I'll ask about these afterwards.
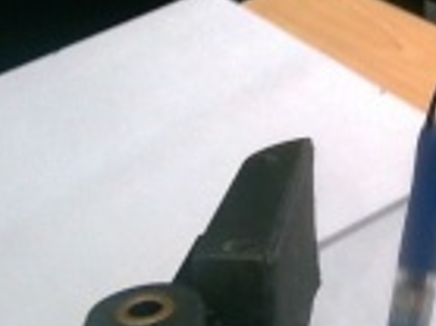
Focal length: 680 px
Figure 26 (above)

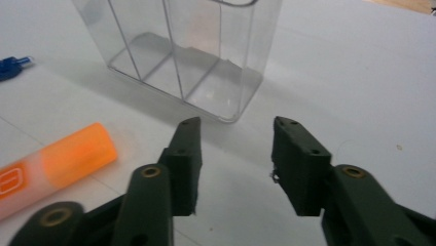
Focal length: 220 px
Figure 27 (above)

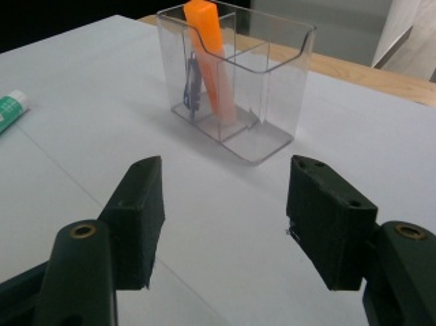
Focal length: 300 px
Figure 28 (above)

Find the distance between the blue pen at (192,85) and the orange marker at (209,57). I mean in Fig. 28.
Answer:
It comes to 4.1 cm.
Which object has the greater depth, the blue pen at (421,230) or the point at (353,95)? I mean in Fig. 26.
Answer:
I think the point at (353,95).
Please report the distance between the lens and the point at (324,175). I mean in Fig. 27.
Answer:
Its depth is about 7.2 cm.
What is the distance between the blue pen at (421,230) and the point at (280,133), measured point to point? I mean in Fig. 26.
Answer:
Straight line: 21.0 cm.
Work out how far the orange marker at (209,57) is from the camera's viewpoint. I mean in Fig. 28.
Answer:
22.4 cm or so.
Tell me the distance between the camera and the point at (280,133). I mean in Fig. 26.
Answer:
It's roughly 37.7 cm from the lens.
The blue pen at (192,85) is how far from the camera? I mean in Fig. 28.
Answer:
It's roughly 26.0 cm from the lens.
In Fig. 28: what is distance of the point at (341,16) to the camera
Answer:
Depth: 150.3 cm.
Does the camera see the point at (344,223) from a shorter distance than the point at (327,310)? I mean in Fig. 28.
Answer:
yes
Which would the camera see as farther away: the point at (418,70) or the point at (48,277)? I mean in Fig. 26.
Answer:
That's the point at (418,70).
